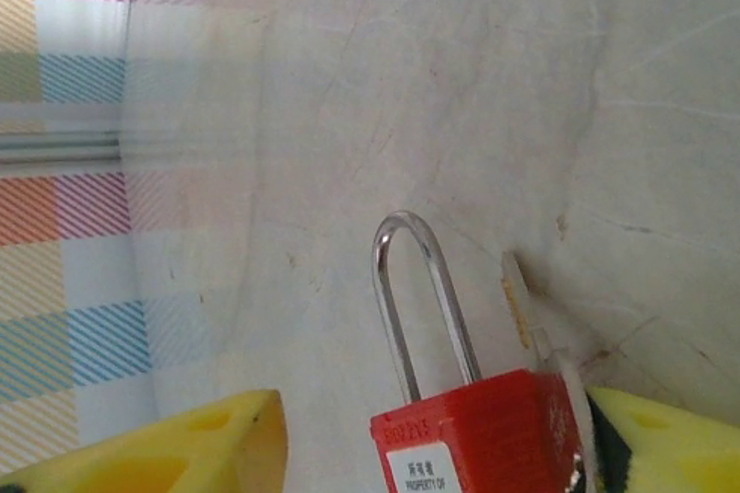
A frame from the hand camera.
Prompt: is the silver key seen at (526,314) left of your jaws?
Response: nope

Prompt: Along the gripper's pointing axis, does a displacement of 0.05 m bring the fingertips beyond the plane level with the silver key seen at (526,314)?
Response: yep

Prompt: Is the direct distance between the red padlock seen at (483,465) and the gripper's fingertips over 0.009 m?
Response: yep

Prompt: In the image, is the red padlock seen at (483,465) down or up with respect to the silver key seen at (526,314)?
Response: down

